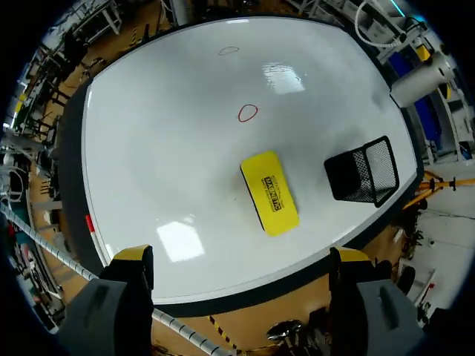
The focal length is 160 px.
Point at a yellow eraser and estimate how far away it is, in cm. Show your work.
Location: (261, 170)
Edge pixels: (256, 155), (284, 231)
Size in the image = √((284 - 256)² + (231 - 155)²) = 81 px
True size ≈ 10.8 cm
Distance = focal length · true size / size in the image = 160 · 10.8 / 81 = 21.3 cm
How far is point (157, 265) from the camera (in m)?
0.209
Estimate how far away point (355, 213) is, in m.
0.235
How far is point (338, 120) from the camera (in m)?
0.242
